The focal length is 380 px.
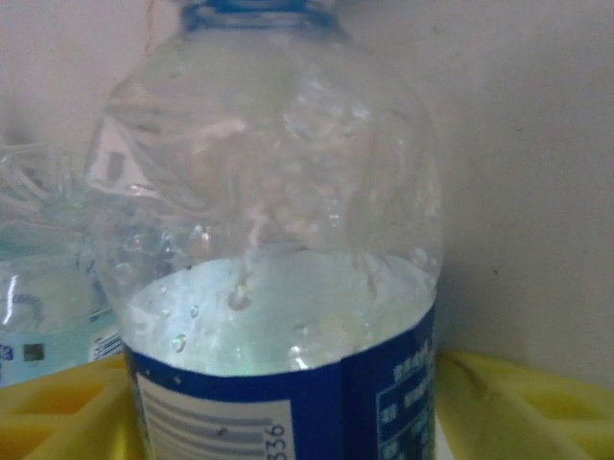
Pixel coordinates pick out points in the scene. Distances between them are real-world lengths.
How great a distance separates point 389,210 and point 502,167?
0.022 meters

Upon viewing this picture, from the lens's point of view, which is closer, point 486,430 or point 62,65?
point 486,430

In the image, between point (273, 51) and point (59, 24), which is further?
point (59, 24)

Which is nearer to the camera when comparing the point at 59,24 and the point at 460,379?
the point at 460,379

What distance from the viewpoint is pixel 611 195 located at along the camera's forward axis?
6.3cm

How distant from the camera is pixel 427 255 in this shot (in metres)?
0.080

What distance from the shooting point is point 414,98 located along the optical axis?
75mm

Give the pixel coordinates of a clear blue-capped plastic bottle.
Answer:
(278, 192)

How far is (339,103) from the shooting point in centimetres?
8.0

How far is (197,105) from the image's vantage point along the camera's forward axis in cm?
9.1

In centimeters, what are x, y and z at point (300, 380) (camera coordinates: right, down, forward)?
(-0.1, 2.1, 5.3)

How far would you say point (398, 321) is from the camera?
0.060m

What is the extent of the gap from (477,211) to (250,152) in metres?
0.048

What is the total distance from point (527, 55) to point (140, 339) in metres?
0.080

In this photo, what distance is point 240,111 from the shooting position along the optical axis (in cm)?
8.7

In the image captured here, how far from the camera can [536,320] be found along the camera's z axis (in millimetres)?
75

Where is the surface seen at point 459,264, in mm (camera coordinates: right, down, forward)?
(33, 7, 80)
